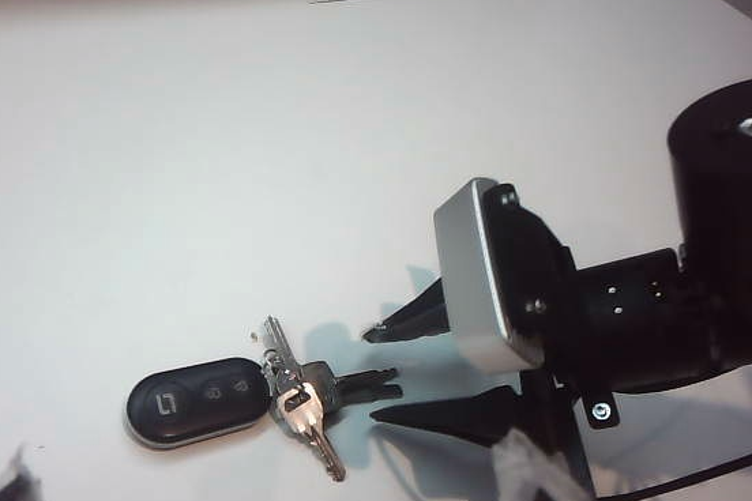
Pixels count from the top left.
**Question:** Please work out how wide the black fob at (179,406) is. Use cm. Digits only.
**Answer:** 3.4

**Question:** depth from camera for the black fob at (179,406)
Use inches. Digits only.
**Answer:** 11.1

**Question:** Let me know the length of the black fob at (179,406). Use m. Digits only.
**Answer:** 0.066

